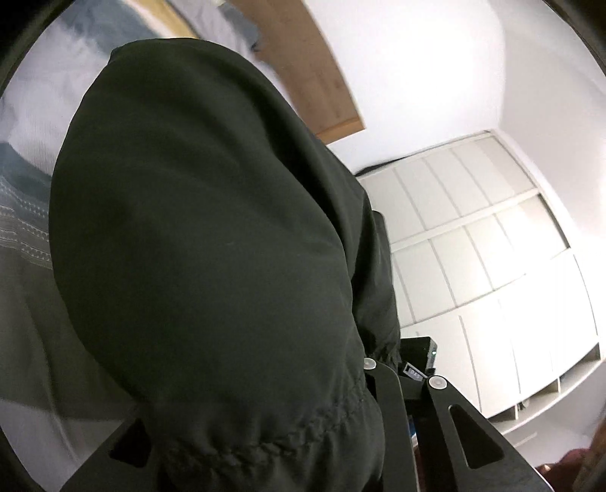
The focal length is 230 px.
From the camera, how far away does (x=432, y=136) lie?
1522mm

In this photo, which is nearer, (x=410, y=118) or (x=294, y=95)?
(x=294, y=95)

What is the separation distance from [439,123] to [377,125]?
1.840ft

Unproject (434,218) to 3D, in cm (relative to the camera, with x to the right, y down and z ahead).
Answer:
(90.5, -27.9, 146.4)

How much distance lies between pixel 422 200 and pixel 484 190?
0.55 metres

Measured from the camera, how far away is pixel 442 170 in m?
1.54

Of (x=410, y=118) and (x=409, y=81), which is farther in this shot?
(x=410, y=118)

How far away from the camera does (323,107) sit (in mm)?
1240

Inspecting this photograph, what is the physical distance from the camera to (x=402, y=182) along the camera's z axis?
164.8 cm

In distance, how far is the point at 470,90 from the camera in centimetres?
108.0

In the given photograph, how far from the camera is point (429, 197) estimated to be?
1.53 m

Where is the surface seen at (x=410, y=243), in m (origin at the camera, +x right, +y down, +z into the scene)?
(0.706, -0.093, 1.477)

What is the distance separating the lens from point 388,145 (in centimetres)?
159.9

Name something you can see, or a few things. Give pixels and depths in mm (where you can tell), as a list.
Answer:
- white wardrobe [492,265]: 1198 mm
- large dark green garment [212,235]
- wooden headboard [314,72]: 1017 mm

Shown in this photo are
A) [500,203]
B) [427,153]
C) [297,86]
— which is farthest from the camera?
[427,153]

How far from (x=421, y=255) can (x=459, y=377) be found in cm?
85.5

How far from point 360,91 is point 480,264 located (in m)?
1.36

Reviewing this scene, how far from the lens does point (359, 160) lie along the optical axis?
5.674ft
